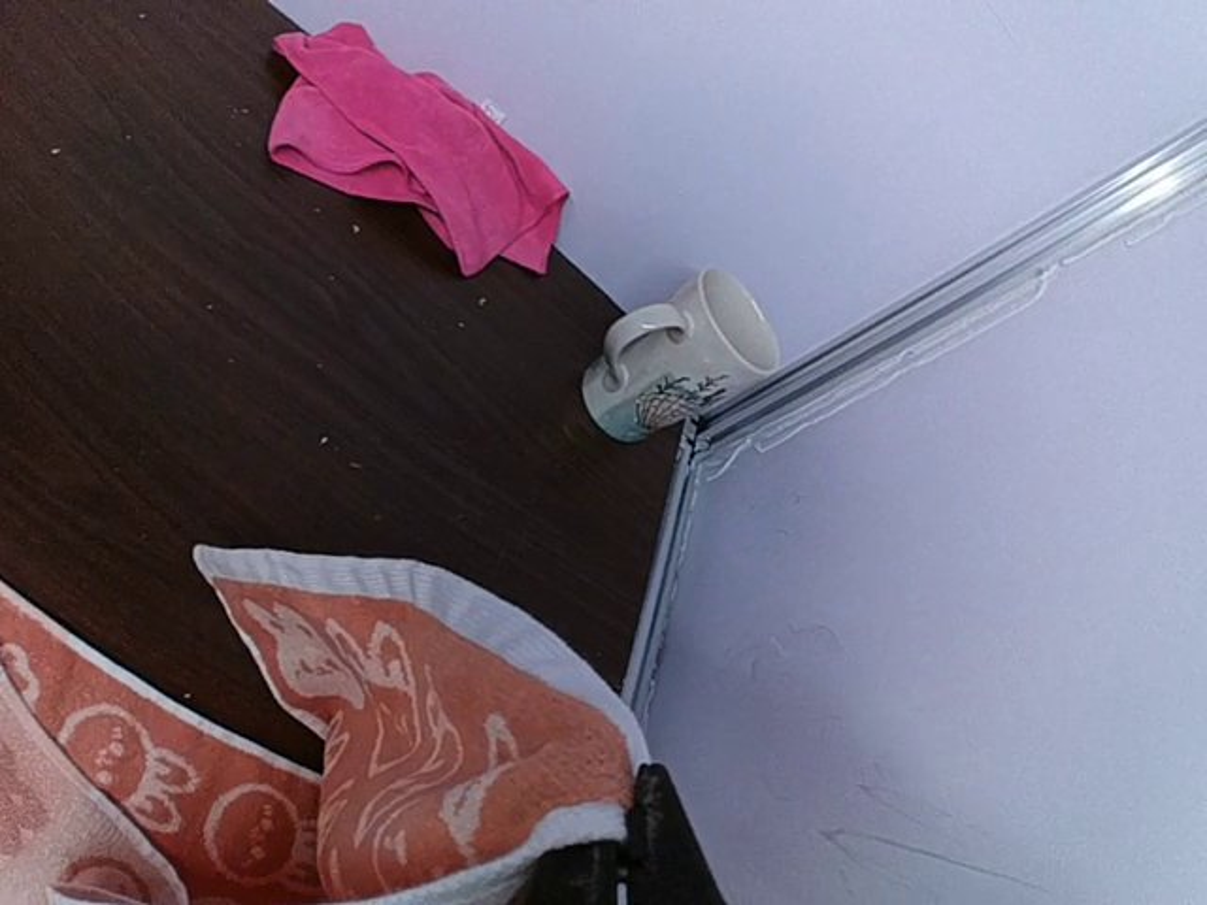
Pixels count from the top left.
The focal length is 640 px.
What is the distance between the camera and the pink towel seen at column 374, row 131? Roughly 418 mm from the viewpoint.
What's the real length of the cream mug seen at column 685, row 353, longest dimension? I make the cream mug seen at column 685, row 353 about 157 mm.
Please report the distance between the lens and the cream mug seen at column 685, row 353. Approximately 438 mm.
